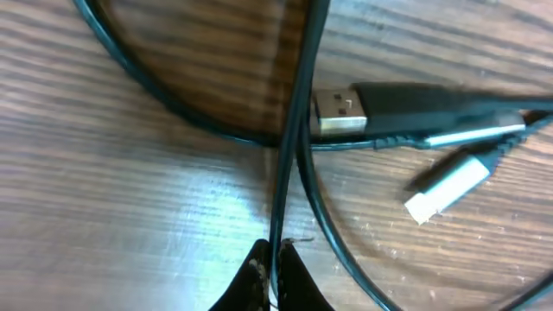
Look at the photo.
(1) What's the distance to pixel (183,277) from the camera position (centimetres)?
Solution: roughly 11.8 centimetres
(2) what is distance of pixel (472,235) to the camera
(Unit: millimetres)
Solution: roughly 118 millimetres
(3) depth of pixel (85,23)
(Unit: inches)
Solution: roughly 2.9 inches
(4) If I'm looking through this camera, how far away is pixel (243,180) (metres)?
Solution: roughly 0.098 metres
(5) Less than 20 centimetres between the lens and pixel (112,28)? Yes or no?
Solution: yes
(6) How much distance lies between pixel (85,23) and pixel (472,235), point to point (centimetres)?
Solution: roughly 15.7 centimetres
